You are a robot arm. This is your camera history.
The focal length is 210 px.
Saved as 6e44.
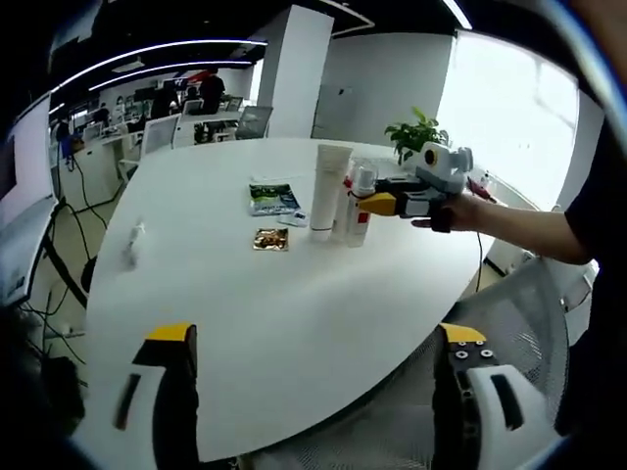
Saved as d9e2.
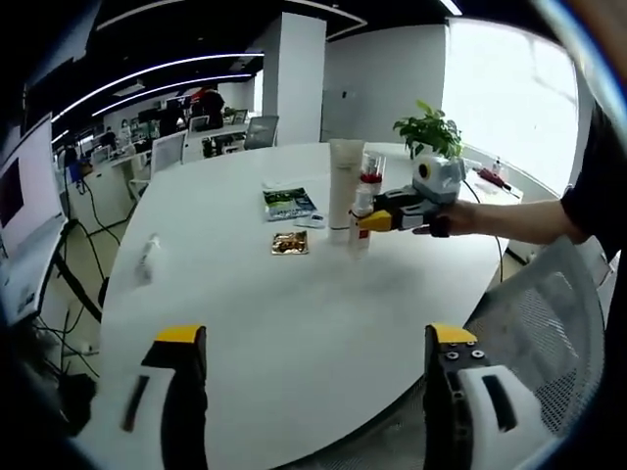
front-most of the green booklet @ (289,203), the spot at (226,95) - The green booklet @ (289,203)
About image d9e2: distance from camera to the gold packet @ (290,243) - 0.376 meters
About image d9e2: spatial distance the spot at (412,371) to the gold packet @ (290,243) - 0.290 meters
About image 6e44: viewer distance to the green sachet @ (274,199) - 0.505 meters
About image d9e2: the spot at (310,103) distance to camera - 2.589 meters
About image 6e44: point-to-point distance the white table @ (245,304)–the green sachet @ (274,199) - 0.302 meters
